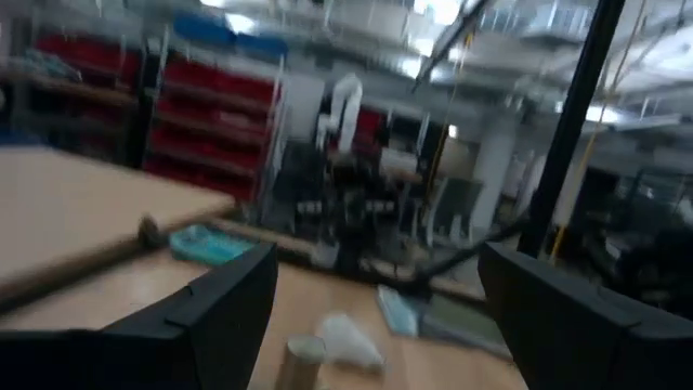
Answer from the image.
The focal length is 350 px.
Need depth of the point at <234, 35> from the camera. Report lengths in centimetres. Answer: 395.7cm
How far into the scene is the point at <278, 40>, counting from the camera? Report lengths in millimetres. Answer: 4086mm
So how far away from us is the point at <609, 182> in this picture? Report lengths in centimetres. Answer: 407.8cm
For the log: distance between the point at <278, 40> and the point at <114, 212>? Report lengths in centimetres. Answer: 379.9cm
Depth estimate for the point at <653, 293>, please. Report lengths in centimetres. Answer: 66.0cm
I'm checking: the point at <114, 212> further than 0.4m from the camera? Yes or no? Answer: yes
